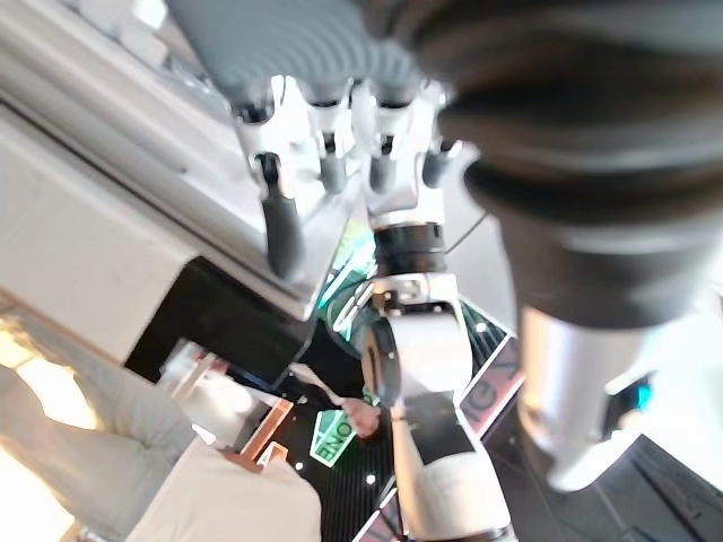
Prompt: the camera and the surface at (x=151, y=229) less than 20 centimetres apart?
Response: Yes.

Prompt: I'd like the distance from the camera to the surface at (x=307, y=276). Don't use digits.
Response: Thirteen centimetres.

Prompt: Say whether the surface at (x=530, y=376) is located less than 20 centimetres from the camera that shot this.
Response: Yes.

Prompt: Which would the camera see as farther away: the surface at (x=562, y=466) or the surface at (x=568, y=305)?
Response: The surface at (x=562, y=466).

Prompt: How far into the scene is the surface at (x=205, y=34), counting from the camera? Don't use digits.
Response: Seven centimetres.

